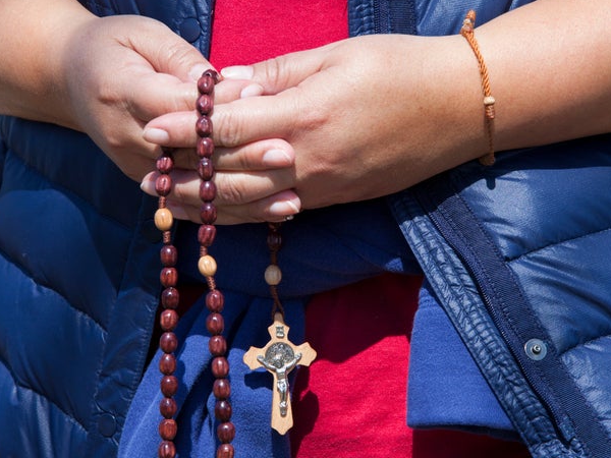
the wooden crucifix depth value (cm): 58.7
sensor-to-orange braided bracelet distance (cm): 58.4
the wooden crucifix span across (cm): 2.6
